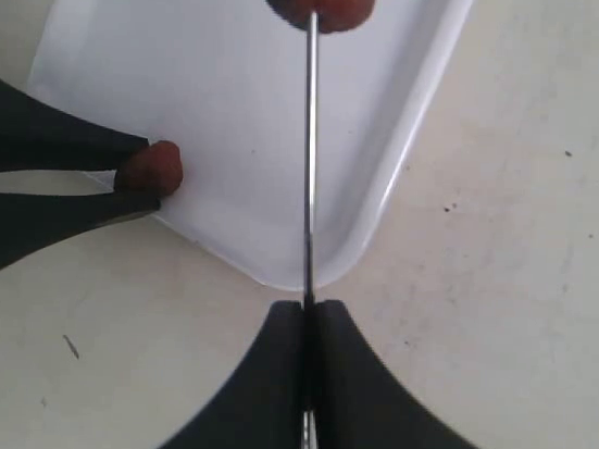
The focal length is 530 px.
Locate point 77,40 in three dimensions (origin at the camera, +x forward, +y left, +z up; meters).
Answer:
(0.248, 0.104, 0.086)

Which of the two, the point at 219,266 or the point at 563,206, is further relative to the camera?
the point at 219,266

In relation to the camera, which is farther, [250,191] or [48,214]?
[250,191]

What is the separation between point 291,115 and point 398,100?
0.040 metres

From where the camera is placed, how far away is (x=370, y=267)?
6.88 inches

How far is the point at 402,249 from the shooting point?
170 millimetres

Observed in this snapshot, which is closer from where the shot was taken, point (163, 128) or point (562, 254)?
point (562, 254)

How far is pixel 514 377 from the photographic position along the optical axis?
0.153m

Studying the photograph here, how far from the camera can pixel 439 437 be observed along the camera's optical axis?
0.229 feet

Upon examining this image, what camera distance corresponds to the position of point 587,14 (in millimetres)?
145

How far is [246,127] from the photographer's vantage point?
0.201 m

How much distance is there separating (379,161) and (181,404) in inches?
4.84

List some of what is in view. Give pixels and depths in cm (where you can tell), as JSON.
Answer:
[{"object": "thin grey metal skewer", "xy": [310, 170]}, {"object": "flat white rectangular tray", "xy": [229, 83], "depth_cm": 20.5}]

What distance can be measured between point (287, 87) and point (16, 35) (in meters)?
0.173

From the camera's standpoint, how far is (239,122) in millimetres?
202

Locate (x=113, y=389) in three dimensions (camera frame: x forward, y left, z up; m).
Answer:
(0.233, 0.078, -0.069)

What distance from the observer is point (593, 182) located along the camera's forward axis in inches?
5.67
